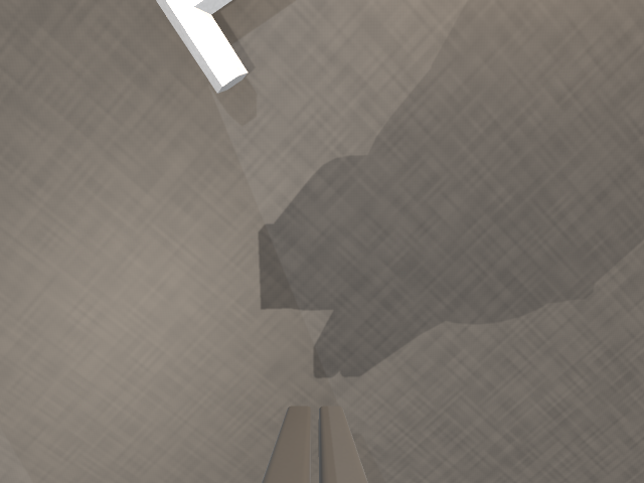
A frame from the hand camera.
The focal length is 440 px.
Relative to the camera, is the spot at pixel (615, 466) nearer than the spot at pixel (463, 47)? No
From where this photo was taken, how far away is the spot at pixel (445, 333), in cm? 12.4 cm
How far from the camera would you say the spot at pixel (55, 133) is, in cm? 10.5 cm
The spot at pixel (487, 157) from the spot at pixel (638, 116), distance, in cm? 4.0 cm
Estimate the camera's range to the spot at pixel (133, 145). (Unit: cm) 10.7 cm
